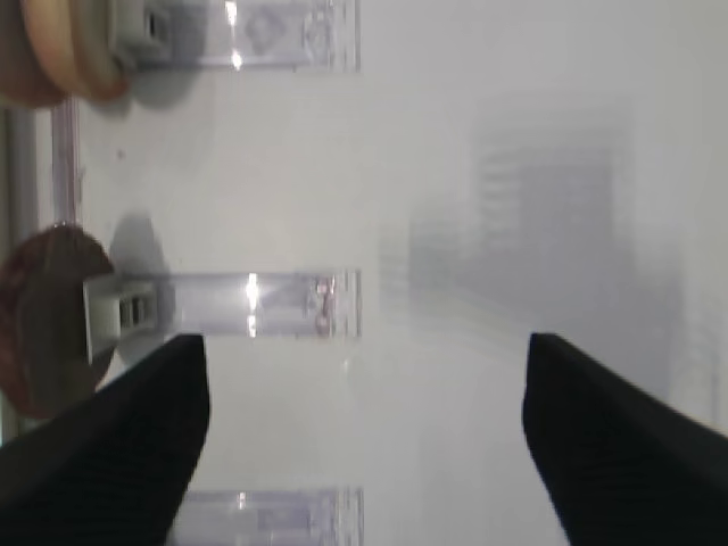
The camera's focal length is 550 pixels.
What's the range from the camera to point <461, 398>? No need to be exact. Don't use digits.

Three hundred twenty-five millimetres.

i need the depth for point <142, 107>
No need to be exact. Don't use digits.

Three hundred eighteen millimetres.

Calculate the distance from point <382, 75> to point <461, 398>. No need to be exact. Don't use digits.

One hundred ninety-one millimetres.

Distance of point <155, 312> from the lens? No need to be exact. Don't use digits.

Three hundred twenty-five millimetres.

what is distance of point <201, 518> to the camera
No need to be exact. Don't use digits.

Three hundred thirty-six millimetres.

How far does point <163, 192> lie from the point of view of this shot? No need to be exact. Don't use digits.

Three hundred twenty-two millimetres.

